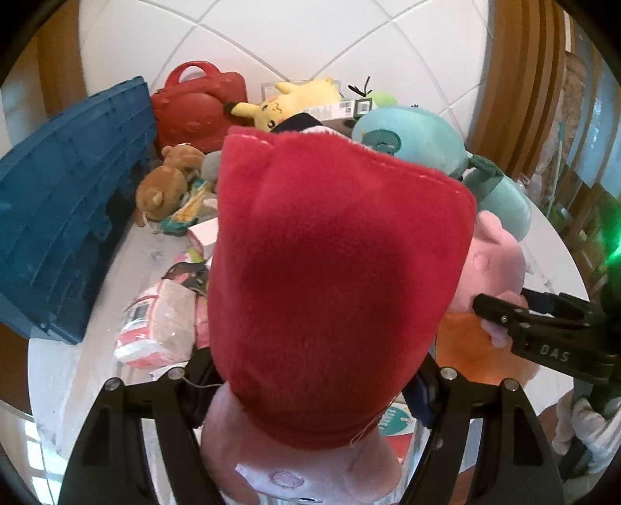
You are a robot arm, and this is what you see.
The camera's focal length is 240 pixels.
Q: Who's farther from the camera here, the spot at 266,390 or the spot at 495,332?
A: spot at 495,332
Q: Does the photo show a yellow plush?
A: Yes
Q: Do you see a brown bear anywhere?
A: Yes
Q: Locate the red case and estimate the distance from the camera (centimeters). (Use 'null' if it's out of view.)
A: 198,109, 48 centimeters
